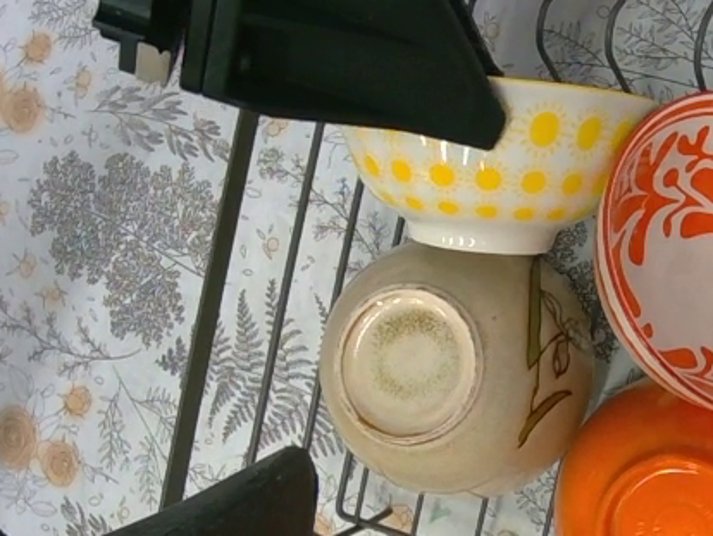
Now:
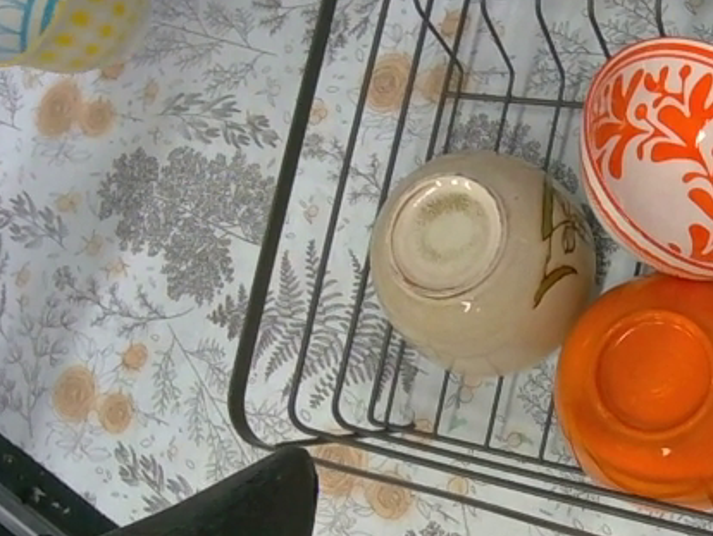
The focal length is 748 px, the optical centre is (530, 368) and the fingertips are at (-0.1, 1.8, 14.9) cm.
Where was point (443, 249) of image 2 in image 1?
[405, 380]
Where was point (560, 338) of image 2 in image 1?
[558, 453]
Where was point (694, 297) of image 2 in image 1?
out of view
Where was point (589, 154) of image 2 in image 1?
[605, 241]
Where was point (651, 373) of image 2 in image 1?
[673, 533]
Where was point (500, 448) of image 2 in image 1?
out of view
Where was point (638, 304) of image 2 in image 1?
[657, 436]
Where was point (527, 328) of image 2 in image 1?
[515, 460]
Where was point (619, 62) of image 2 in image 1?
[651, 128]
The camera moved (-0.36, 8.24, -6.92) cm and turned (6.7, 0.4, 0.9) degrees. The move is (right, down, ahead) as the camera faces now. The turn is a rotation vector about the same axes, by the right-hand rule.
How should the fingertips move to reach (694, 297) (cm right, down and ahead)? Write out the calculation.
In image 1: out of view, so can't triangulate
Depth ≈ 31.8 cm
Right of the camera = (x - centre x) · depth / focal length = (694 - 530) · 31.8 / 748 = 7.0 cm
Down from the camera = (y - centre y) · depth / focal length = (297 - 368) · 31.8 / 748 = -3.0 cm
From the fingertips = (right, down, depth) - fingertips = (7.0, -3.0, 31.8) - (-0.1, 1.8, 14.9) = (7.1, -4.8, 16.9) cm
Between the fingers? no
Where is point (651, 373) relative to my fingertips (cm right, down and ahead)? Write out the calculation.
In image 1: (673, 533)
Lens distortion: small
With the camera's turn undone = (673, 533) rotated by (-6.7, -0.4, -0.9) degrees = (676, 625)
Disparity in y = 625 - 373 = 252 px
Pixels from centre = 625 - 368 = 257 px
Depth = (focal length · move down - pixels from centre · move ahead) / disparity = (748 · 8.24 - 257 · (-6.92)) / 252 = (6163.52 - (-1778.44)) / 252 = 7941.96 / 252 = 31.5 cm
Right of the camera = (x - centre x) · depth / focal length = (651 - 530) · 31.5 / 748 = 5.1 cm
Down from the camera = (y - centre y) · depth / focal length = (373 - 368) · 31.5 / 748 = 0.2 cm
From the fingertips = (right, down, depth) - fingertips = (5.1, 0.2, 31.5) - (-0.1, 1.8, 14.9) = (5.2, -1.6, 16.6) cm
Between the fingers? no
